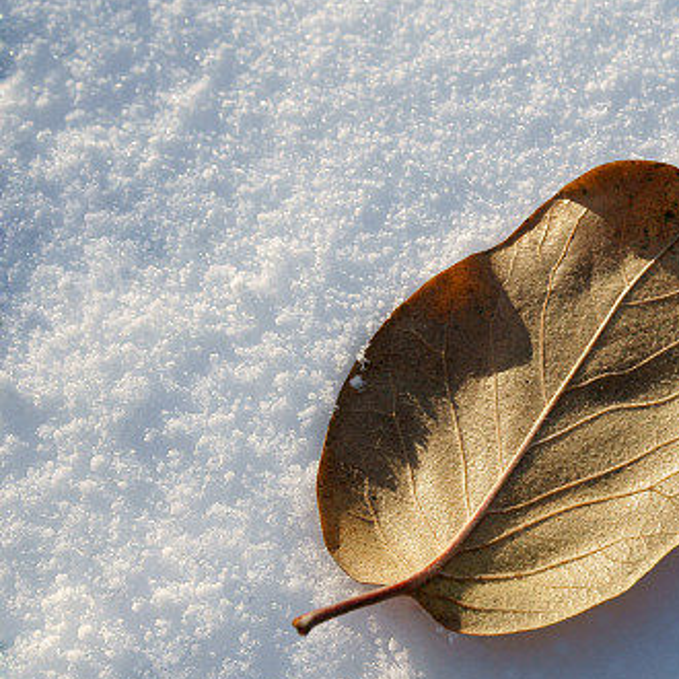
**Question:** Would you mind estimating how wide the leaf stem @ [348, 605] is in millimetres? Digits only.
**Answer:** 2

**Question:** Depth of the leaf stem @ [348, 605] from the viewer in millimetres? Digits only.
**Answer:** 212

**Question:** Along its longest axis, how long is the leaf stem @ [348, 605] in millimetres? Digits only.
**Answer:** 18

